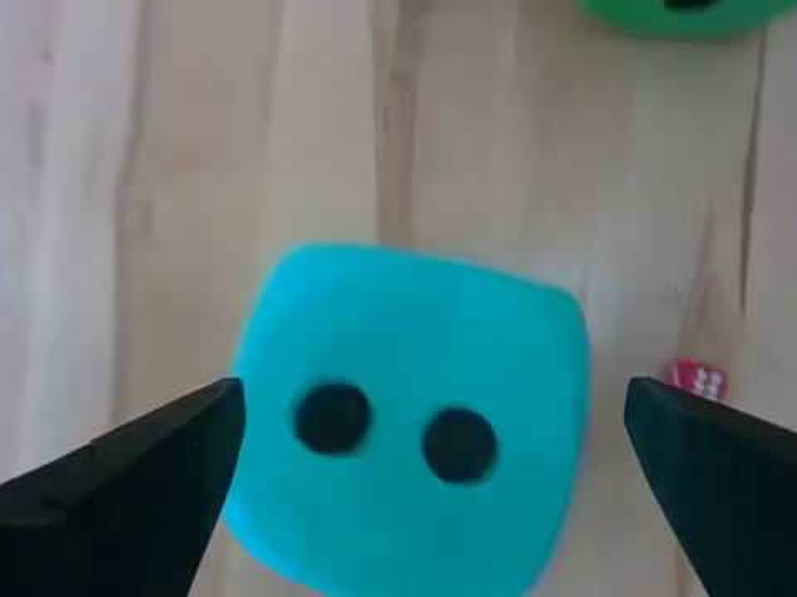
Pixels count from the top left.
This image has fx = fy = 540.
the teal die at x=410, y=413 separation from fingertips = 7 millimeters
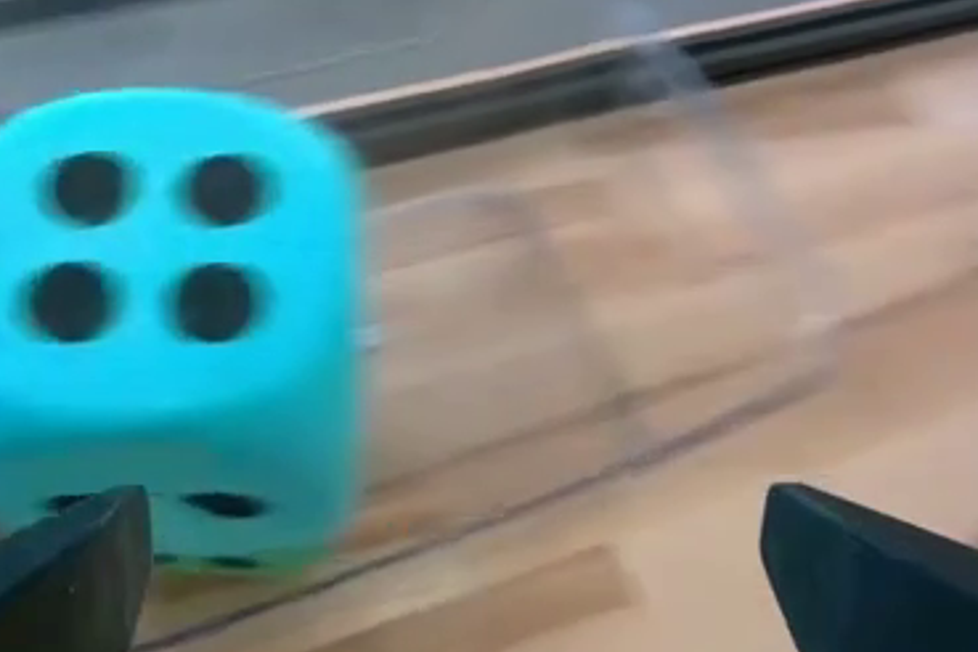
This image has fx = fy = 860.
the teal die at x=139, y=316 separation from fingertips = 82 millimeters
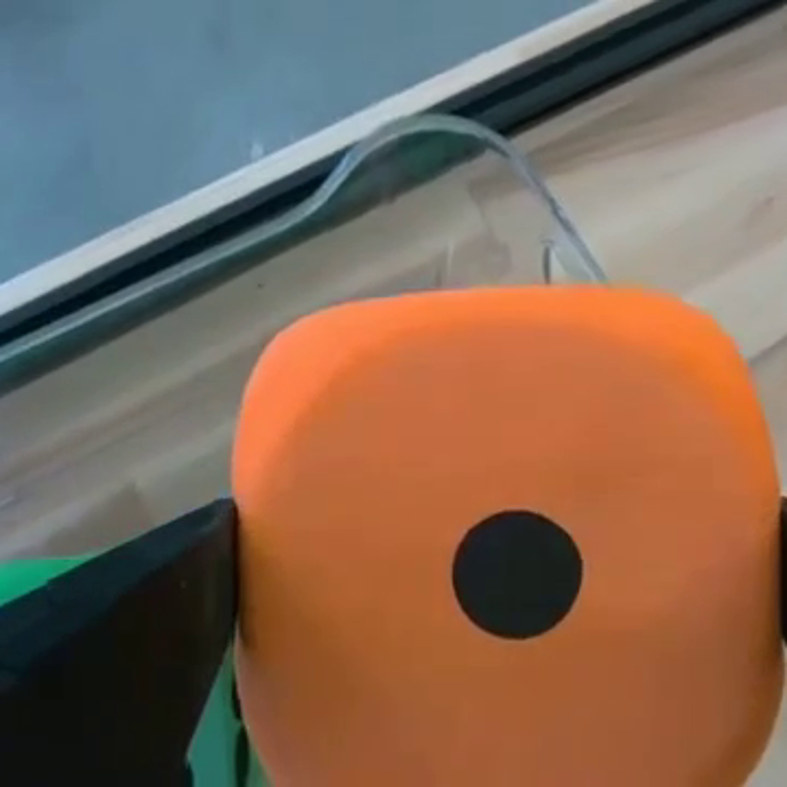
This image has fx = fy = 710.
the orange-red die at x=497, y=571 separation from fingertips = 16 millimeters
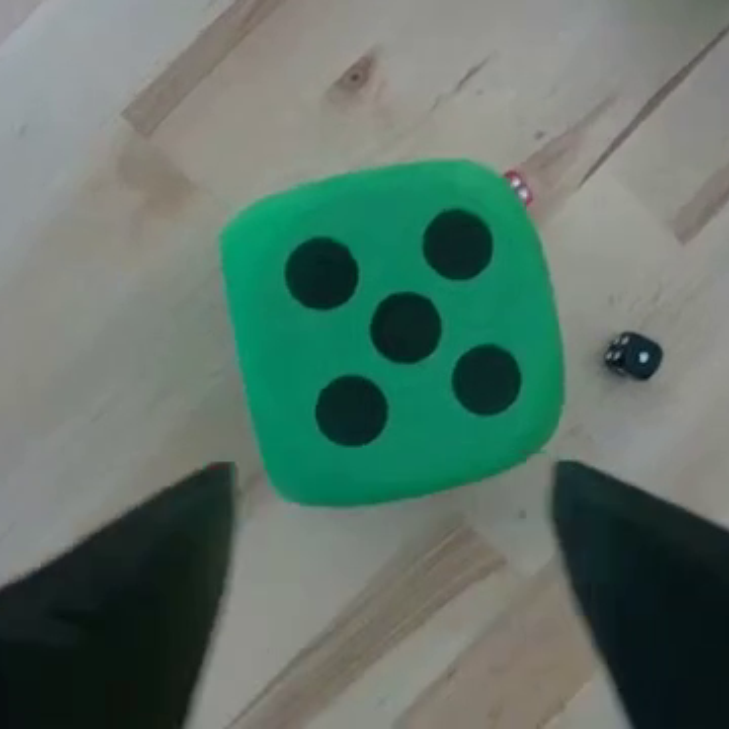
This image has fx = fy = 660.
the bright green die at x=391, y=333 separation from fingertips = 52 millimeters
